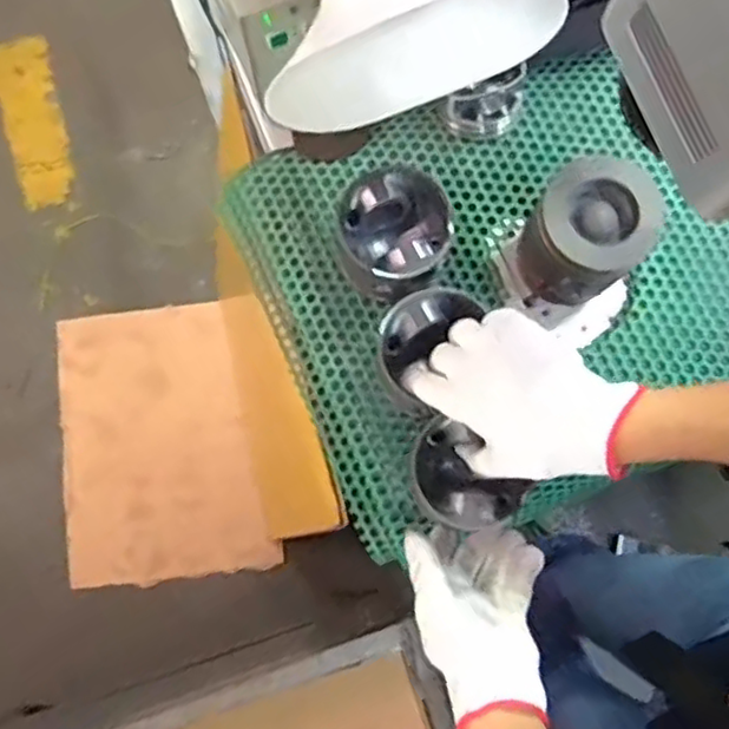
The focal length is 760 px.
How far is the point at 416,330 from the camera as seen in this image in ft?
1.89

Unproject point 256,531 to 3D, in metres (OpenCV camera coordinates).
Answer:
(-0.194, 0.301, 1.374)

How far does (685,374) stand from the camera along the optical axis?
2.109 ft

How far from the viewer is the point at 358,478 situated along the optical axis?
0.62m

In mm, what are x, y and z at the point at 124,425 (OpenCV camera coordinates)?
(-449, 114, 1427)

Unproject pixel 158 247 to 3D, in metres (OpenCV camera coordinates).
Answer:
(-0.402, -0.229, 1.488)

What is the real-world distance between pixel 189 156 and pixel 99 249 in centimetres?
28.6

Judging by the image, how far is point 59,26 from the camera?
1.84 metres

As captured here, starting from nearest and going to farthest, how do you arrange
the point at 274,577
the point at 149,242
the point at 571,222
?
the point at 571,222 → the point at 274,577 → the point at 149,242

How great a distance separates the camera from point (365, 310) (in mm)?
647

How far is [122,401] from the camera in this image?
1434mm

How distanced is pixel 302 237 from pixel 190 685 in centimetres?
74.3

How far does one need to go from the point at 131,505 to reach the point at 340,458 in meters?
0.88

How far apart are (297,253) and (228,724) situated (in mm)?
785

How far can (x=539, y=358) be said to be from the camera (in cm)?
51.9

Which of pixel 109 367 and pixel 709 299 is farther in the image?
pixel 109 367

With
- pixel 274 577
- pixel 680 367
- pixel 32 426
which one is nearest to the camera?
pixel 680 367

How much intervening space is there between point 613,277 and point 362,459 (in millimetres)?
245

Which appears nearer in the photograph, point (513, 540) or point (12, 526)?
point (513, 540)

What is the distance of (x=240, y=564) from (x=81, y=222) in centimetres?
73.6

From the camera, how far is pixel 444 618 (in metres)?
0.51

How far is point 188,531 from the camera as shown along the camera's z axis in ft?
4.54

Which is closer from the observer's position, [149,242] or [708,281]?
[708,281]
